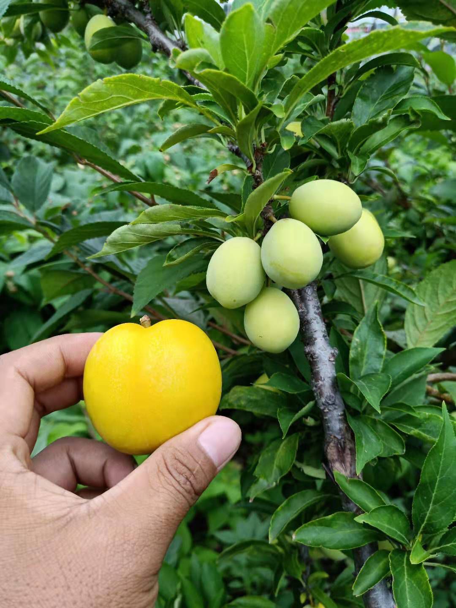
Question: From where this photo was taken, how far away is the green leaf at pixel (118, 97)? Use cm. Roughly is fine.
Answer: 27 centimeters

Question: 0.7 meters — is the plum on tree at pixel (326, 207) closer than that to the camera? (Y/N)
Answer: Y

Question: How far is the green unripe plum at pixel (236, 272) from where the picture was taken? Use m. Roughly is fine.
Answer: 0.29 meters

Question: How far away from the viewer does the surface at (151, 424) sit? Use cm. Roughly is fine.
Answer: 32 centimeters

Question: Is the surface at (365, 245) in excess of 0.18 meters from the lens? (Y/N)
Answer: Y

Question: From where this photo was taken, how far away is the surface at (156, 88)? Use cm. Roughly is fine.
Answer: 27 centimeters

